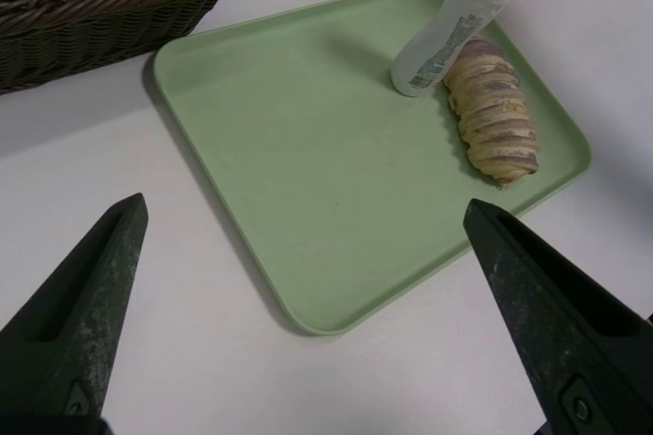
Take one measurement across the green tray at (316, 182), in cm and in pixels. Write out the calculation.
Physical span ≈ 27.0 cm
Opposite edges: (294, 10), (456, 257)
Span in pixels = √((456 - 294)² + (257 - 10)²) = 295 px
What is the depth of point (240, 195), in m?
0.33
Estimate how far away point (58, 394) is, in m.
0.07
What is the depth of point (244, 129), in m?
0.35
